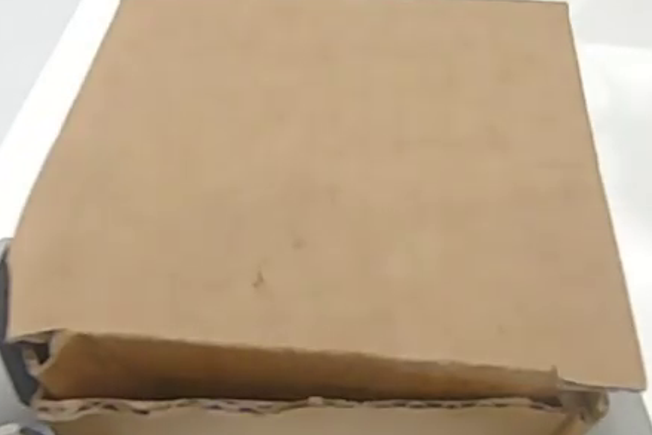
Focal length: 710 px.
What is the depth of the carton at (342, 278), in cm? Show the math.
Real span ≈ 7.9 cm
Opposite edges: (10, 265), (629, 291)
Apparent span = sqrt((629 - 10)^2 + (291 - 265)^2) = 620 px
Distance from the camera = focal length * real span / apparent span = 710 * 7.9 / 620 = 9.0 cm
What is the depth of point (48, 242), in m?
0.094
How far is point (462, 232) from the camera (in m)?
0.093
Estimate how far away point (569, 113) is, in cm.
10.6
